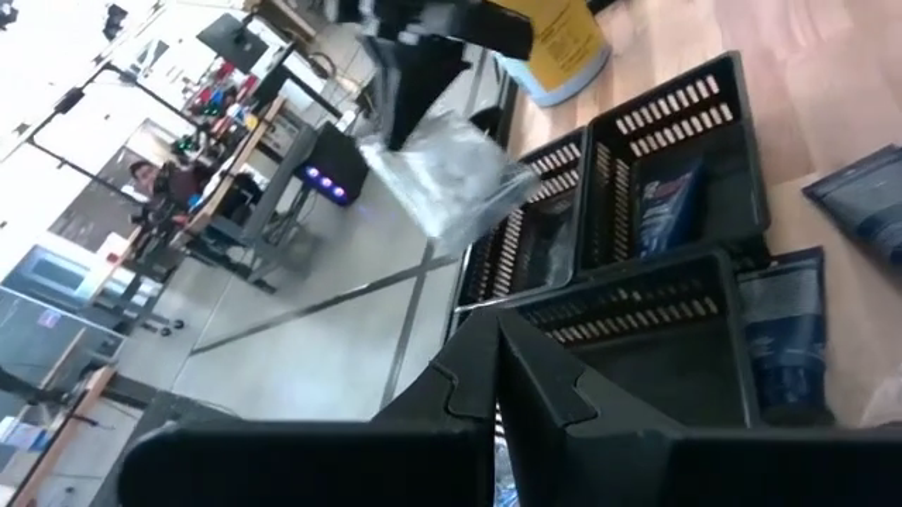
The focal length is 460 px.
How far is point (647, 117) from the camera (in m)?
0.358
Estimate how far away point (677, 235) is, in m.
0.307
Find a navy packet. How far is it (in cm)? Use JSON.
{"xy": [668, 204], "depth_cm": 32.4}
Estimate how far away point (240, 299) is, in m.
4.435
